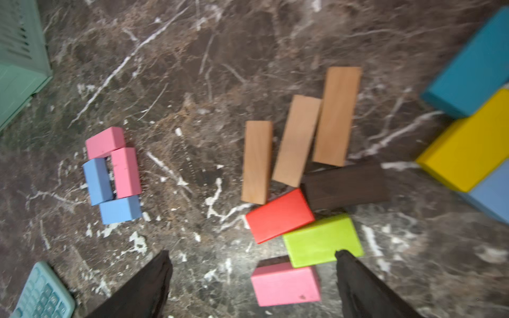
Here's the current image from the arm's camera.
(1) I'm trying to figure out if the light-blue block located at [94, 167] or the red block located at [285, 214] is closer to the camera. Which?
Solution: The closer one is the red block.
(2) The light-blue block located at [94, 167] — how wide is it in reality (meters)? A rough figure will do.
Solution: Maybe 0.03 meters.
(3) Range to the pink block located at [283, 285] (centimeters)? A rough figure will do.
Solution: Approximately 17 centimeters.
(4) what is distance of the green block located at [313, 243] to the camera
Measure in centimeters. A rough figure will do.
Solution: Roughly 16 centimeters.
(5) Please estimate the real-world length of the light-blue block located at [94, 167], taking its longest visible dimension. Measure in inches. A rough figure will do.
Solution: 2 inches, roughly.
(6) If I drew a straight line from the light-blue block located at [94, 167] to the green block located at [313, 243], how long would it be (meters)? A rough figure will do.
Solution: ~0.30 meters
